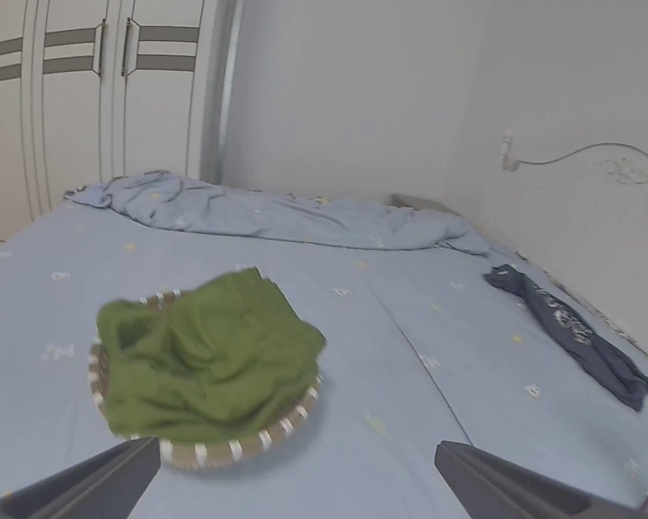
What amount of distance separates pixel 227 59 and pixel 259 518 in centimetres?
192.2

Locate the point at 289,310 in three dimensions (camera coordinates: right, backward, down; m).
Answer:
(-0.046, -0.403, 0.068)

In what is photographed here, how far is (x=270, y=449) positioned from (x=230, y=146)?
1.760 m

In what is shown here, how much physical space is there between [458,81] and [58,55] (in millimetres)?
2242

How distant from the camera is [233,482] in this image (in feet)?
0.853

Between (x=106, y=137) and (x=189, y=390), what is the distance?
134.4cm

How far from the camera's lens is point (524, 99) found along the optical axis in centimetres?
141.6

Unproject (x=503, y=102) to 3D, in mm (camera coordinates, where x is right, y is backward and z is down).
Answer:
(1066, -1576, -940)

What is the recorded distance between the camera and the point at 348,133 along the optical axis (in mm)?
1864

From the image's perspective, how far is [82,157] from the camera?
109.0 cm

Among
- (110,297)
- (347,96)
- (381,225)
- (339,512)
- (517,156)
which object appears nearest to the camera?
(339,512)

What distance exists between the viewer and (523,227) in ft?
4.587

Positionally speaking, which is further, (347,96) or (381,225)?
(347,96)

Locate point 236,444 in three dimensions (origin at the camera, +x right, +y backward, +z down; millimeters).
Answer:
(-75, -226, 160)

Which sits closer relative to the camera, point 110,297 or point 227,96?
point 110,297

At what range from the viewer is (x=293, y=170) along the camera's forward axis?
1.887 metres

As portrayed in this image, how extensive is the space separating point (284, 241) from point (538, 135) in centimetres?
140.9

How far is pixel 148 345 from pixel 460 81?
7.643 ft

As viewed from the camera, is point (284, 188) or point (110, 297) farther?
point (284, 188)

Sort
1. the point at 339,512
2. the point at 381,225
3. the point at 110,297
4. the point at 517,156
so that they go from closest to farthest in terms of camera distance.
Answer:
the point at 339,512 → the point at 110,297 → the point at 381,225 → the point at 517,156

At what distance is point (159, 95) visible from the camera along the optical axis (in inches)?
42.61

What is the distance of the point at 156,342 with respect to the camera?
0.277 meters

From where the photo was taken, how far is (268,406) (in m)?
0.292
